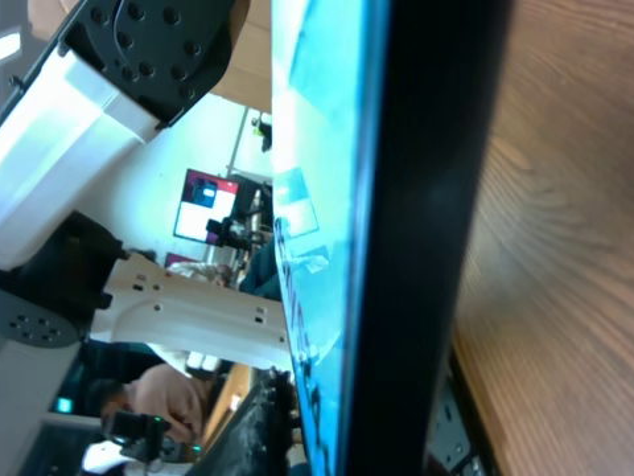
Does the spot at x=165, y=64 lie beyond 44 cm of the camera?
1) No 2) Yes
1
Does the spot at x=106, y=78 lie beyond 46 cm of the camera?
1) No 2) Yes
1
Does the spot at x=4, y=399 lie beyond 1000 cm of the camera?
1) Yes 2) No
2
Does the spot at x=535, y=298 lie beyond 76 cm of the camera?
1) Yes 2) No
2
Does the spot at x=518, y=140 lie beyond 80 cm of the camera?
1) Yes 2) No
2
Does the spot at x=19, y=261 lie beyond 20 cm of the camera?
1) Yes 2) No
1
